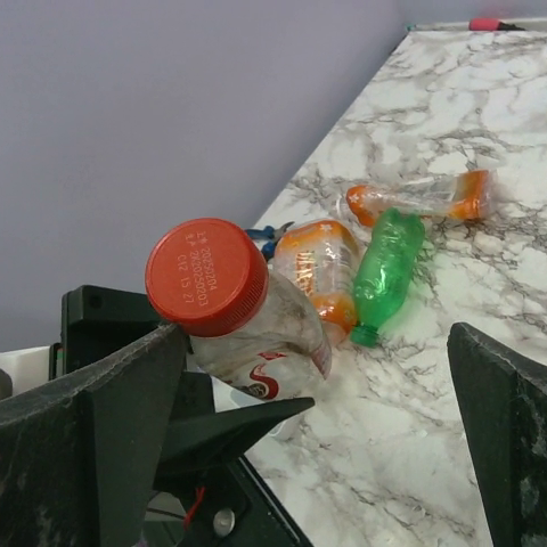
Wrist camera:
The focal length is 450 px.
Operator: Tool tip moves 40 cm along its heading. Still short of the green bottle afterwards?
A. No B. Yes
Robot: A.
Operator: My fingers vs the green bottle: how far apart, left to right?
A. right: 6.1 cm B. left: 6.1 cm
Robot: A.
